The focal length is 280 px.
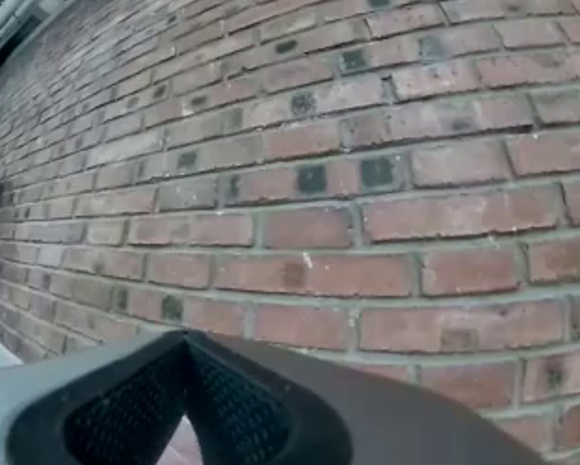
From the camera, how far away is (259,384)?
0.077m

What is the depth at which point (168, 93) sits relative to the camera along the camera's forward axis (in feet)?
1.550

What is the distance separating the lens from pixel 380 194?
1.138ft

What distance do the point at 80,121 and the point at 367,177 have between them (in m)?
0.683

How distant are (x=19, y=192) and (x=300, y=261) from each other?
0.846 m

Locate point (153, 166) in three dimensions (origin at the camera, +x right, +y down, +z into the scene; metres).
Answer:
(-0.234, -0.115, 0.442)

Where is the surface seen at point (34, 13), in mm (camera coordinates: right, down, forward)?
(-1467, -1373, 922)

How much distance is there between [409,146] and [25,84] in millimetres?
1484

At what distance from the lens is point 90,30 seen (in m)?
0.671

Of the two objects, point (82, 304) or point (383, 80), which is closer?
point (383, 80)

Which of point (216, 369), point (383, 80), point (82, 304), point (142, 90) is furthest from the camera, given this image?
point (142, 90)

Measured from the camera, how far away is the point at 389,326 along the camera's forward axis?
1.044 ft

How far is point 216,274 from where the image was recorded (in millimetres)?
375

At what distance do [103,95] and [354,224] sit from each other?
0.653 meters

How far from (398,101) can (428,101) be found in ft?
0.125

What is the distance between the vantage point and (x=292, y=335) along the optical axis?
1.113 ft

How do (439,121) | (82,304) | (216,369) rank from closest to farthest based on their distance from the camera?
(216,369) → (439,121) → (82,304)

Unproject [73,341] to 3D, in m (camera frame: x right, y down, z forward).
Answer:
(-0.385, 0.226, 0.414)

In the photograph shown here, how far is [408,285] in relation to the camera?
1.056 ft

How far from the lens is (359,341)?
1.058ft

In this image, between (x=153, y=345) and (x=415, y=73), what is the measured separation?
0.431 metres

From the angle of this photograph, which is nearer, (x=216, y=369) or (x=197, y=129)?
(x=216, y=369)
